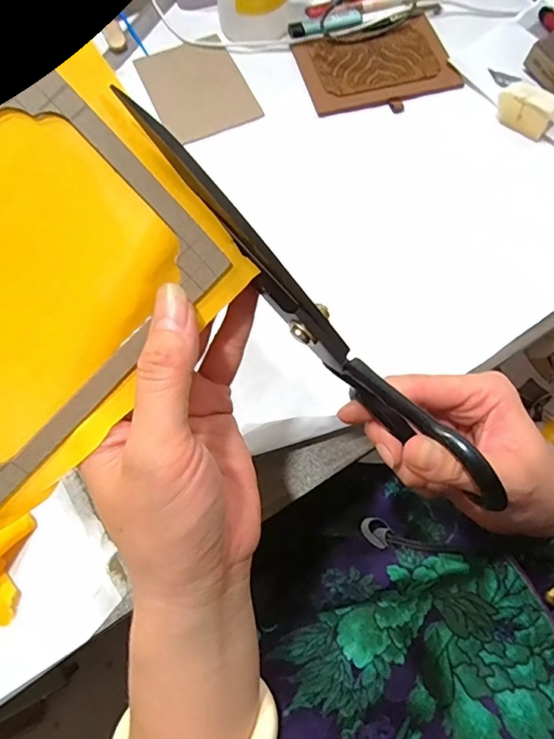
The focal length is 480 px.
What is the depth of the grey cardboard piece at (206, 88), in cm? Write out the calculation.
Opposite edges: (177, 46), (219, 133)
Actual size ≈ 10.1 cm
Apparent size = √((219 − 177)² + (133 − 46)²) = 97 px
Distance from the camera = focal length × actual size / apparent size = 480 × 10.1 / 97 = 50.0 cm
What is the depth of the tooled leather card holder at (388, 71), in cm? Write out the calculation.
Opposite edges: (304, 83), (445, 50)
Actual size ≈ 15.2 cm
Apparent size = √((445 − 304)² + (83 − 50)²) = 145 px
Distance from the camera = focal length × actual size / apparent size = 480 × 15.2 / 145 = 50.3 cm
